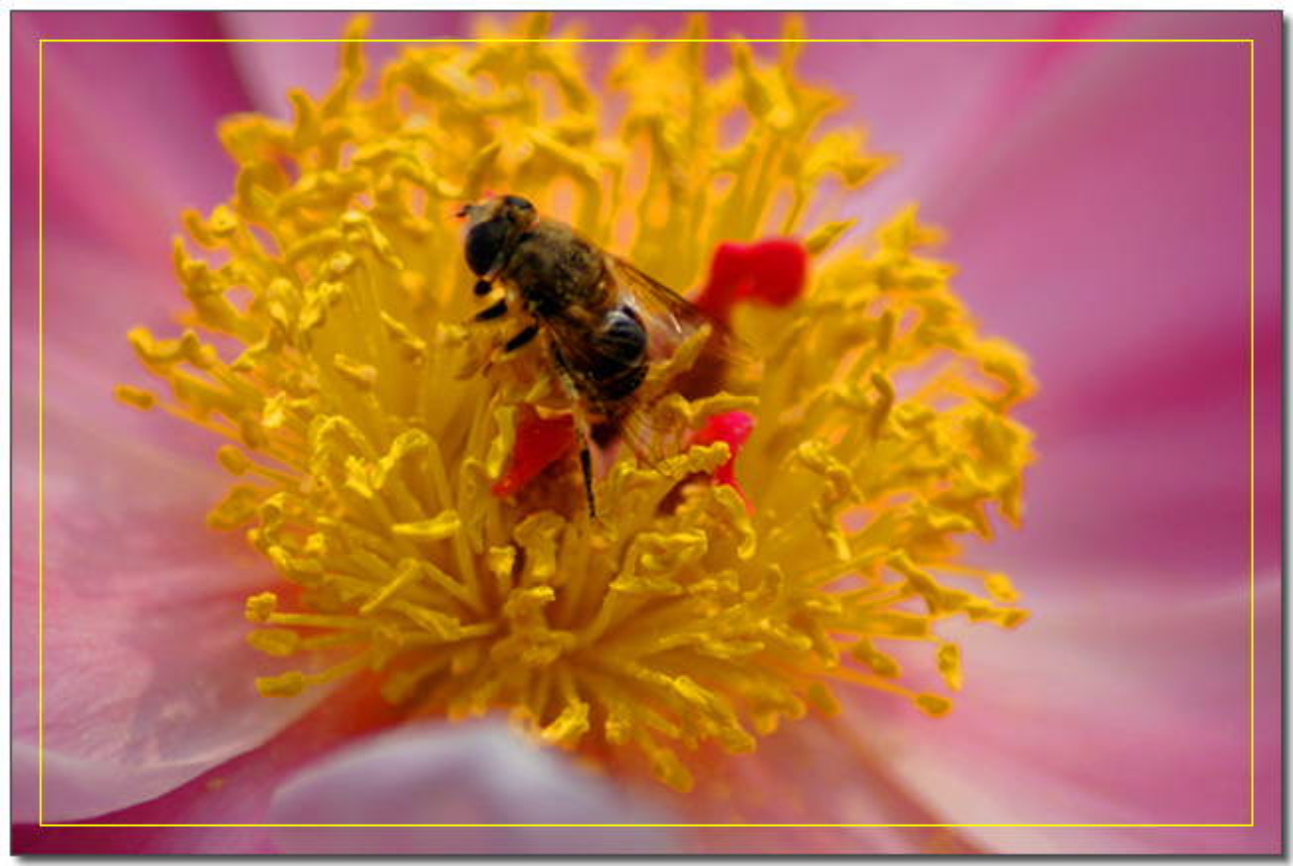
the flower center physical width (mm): 45
